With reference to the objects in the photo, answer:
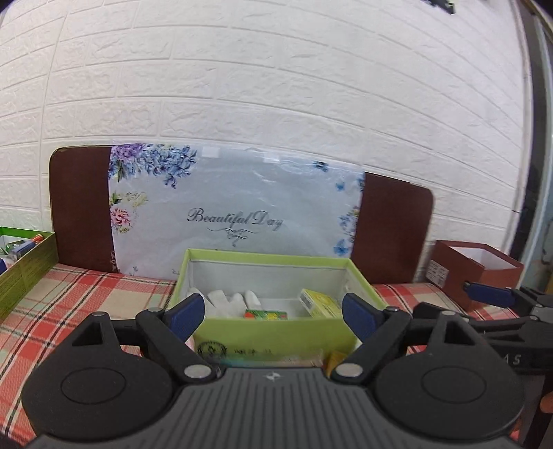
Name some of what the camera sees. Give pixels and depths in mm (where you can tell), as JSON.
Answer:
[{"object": "lime green box", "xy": [272, 333], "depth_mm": 276}, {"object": "small green carton", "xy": [266, 314]}, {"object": "white glove", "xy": [240, 304], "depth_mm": 387}, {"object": "yellow medicine box", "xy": [319, 303], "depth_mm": 391}]

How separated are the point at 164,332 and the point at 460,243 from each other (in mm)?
778

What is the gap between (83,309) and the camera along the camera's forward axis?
1.064 ft

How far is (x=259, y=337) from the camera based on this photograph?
0.276 meters

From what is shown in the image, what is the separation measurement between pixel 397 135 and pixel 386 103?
7.3 cm

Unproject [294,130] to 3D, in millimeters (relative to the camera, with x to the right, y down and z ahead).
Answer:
(41, -191, 447)

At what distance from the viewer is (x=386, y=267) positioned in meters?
0.553

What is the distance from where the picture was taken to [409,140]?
48.4 centimetres

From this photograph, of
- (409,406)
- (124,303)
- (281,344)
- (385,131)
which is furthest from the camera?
(385,131)

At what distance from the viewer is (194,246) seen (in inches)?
18.34

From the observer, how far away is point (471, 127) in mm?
494

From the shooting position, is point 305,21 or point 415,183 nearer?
point 305,21

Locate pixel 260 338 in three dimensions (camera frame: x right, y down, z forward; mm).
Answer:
(-14, 120, 278)

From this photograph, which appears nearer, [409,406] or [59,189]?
[409,406]

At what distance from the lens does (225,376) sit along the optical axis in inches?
2.26

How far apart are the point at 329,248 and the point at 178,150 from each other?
343 mm

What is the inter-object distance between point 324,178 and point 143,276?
0.403 meters

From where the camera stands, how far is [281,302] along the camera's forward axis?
0.438 meters
